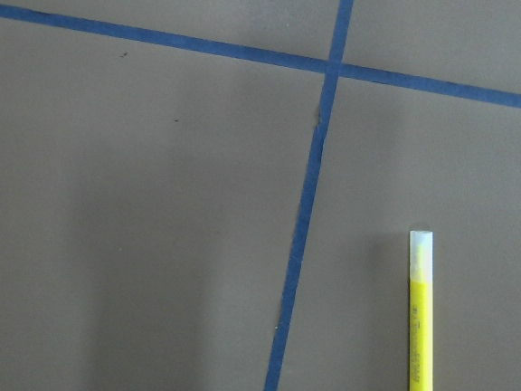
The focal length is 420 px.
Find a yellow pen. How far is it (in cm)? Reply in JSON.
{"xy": [421, 239], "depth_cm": 30.9}
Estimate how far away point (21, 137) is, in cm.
32.6
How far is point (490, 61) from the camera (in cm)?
31.4
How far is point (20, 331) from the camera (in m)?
0.325
